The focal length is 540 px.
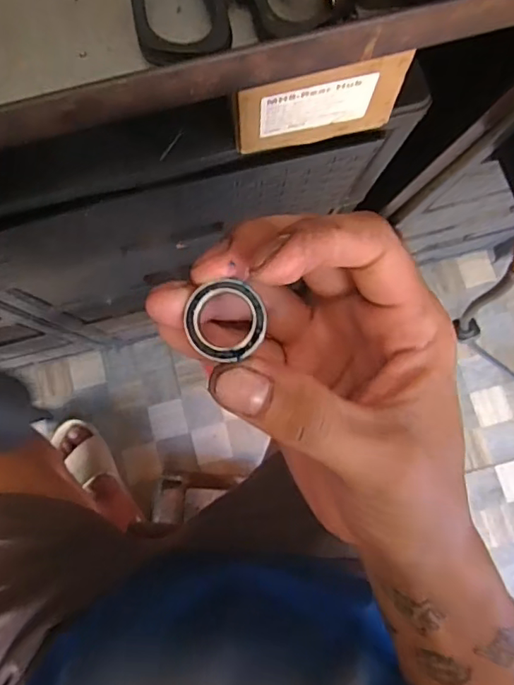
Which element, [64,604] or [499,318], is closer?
[64,604]

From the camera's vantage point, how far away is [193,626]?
382 millimetres

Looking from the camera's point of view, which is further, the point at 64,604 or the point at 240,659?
the point at 64,604

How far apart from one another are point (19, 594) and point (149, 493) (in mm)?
550

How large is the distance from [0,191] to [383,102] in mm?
224

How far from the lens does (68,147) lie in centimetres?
30.4

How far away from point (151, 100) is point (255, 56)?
0.042 meters

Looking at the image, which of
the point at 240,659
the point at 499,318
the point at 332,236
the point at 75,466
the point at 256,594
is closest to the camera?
the point at 332,236

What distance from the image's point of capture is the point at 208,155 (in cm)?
33.3

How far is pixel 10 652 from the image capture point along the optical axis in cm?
49.1

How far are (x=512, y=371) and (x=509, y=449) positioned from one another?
0.148 metres

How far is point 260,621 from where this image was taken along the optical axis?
410mm

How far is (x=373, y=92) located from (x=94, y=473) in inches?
33.96

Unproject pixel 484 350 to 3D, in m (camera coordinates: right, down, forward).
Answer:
(0.450, 0.010, 1.131)

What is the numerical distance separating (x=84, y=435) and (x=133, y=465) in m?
0.111

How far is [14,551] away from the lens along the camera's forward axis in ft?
1.732

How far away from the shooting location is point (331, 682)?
34.5 cm

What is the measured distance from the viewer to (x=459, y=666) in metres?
0.268

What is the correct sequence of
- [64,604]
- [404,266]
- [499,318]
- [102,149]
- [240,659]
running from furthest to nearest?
[499,318] > [64,604] > [240,659] > [102,149] > [404,266]

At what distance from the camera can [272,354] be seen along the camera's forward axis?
0.715 feet

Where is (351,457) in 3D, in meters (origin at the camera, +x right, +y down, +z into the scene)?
(0.028, 0.034, 0.173)

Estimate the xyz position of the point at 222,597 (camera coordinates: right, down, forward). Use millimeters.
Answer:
(-29, 195, 443)

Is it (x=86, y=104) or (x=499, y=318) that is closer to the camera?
(x=86, y=104)
